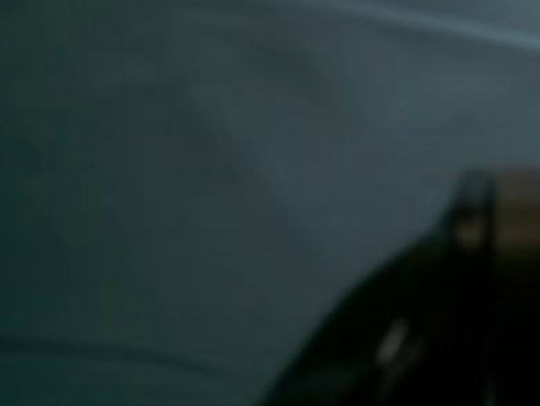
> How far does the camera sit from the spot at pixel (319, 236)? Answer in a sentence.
The depth is 0.298 meters.
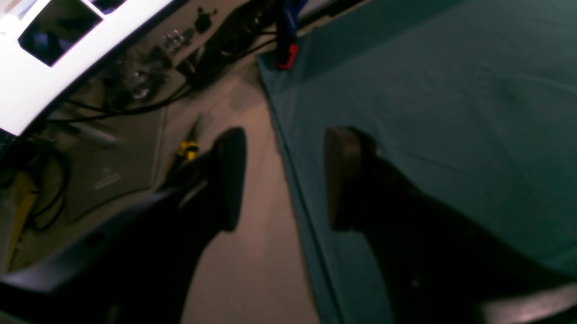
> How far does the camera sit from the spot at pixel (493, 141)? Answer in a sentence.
The depth is 0.327 meters.
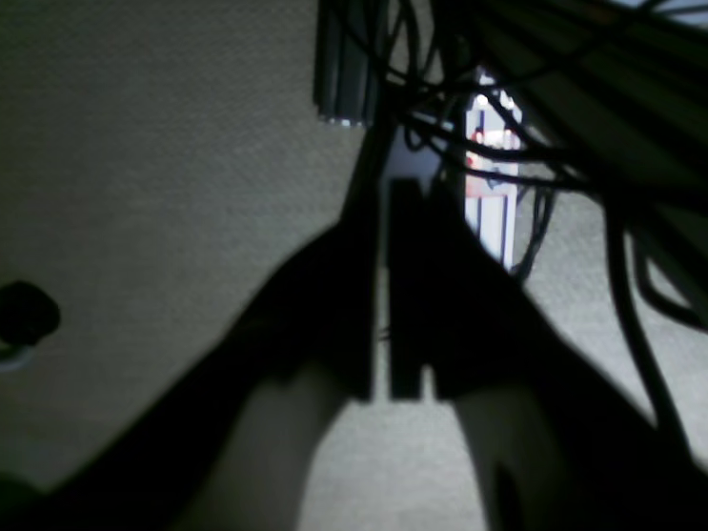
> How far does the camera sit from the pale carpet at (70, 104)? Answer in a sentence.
The depth is 0.629 meters.
